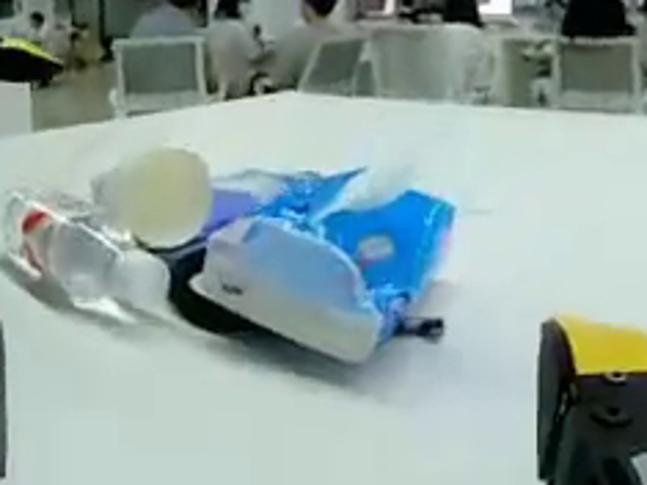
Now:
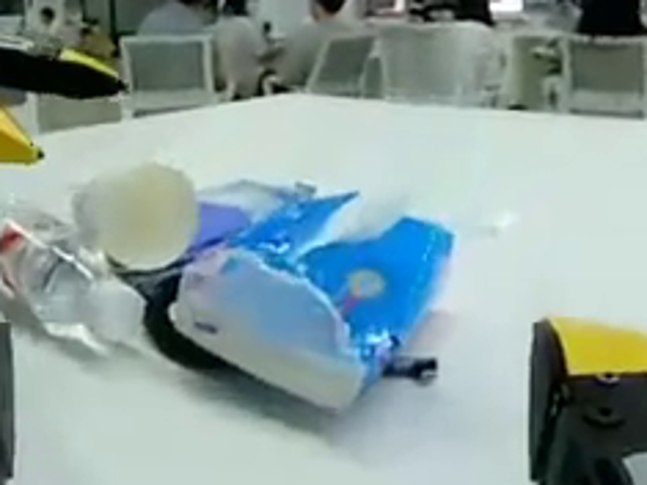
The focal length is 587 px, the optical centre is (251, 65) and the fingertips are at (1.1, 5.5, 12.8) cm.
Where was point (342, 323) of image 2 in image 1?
[360, 279]
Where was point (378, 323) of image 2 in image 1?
[390, 281]
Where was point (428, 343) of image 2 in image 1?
[434, 305]
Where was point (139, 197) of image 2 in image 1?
[156, 179]
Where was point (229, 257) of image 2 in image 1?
[252, 225]
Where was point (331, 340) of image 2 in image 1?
[351, 295]
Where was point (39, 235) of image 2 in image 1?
[64, 213]
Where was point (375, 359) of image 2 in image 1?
[390, 314]
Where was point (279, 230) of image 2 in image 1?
[296, 201]
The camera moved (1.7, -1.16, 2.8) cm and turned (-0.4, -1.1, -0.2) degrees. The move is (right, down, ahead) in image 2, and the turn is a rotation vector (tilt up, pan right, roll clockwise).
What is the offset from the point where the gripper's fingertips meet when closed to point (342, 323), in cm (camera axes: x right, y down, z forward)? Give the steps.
Match in image 1: (360, 279)
Lens distortion: too large to triangulate
Depth ≈ 23.2 cm
Right of the camera ≈ 3.9 cm
Down from the camera ≈ 11.1 cm
From the fingertips = (right, down, depth) - fingertips = (3.9, 11.1, 23.2) - (1.1, 5.5, 12.8) = (2.8, 5.6, 10.4) cm
If I closed now, would that point be between the fingertips? no
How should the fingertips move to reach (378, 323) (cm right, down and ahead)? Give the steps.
Match in image 1: (390, 281)
Lens distortion: too large to triangulate
Depth ≈ 25.4 cm
Right of the camera ≈ 6.0 cm
Down from the camera ≈ 12.2 cm
From the fingertips = (right, down, depth) - fingertips = (6.0, 12.2, 25.4) - (1.1, 5.5, 12.8) = (4.9, 6.7, 12.6) cm
If I closed now, would that point be between the fingertips? no
